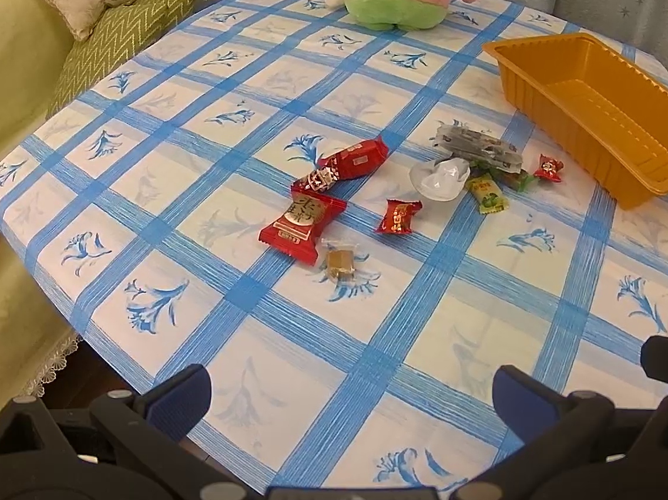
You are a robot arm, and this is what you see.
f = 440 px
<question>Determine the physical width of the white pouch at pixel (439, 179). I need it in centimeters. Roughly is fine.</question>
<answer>roughly 5 centimeters</answer>
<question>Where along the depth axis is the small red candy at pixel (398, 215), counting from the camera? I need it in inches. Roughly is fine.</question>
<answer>roughly 14 inches</answer>
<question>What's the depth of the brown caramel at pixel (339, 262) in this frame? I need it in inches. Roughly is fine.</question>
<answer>roughly 13 inches</answer>
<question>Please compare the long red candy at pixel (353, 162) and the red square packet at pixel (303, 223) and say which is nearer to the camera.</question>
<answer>the red square packet</answer>
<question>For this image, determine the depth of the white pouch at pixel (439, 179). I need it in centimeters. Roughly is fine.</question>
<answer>roughly 37 centimeters</answer>
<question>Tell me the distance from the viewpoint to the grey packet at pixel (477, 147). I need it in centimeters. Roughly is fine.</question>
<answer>roughly 38 centimeters</answer>
